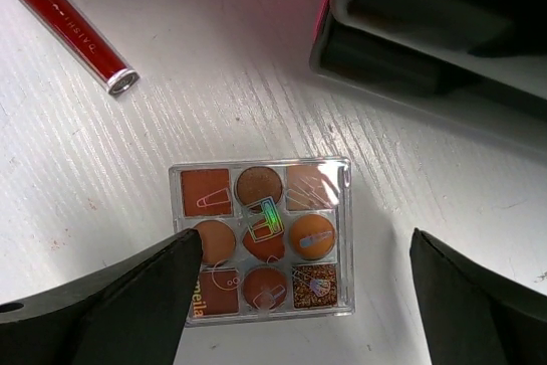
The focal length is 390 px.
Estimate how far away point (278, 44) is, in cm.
15.6
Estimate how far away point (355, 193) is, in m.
0.168
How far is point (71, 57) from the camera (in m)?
0.149
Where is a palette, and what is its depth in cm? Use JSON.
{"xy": [273, 224], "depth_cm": 16.3}
